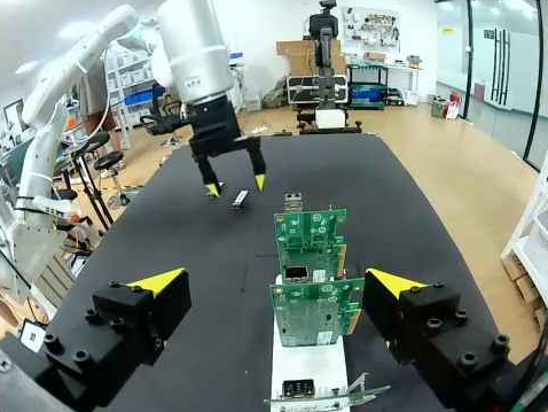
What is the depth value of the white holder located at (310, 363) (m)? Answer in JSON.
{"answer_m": 0.22}

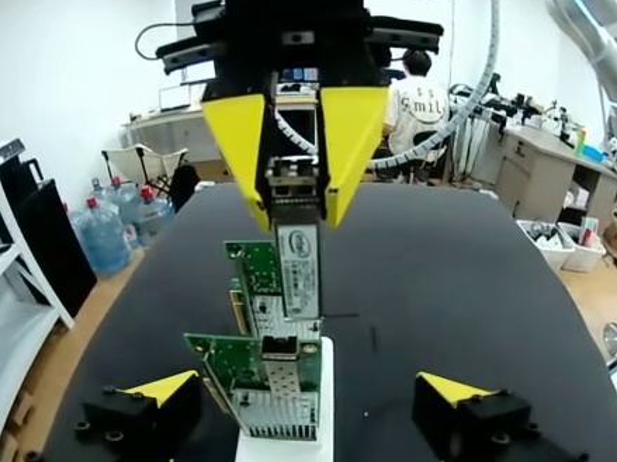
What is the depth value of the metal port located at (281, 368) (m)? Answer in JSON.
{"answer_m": 0.12}

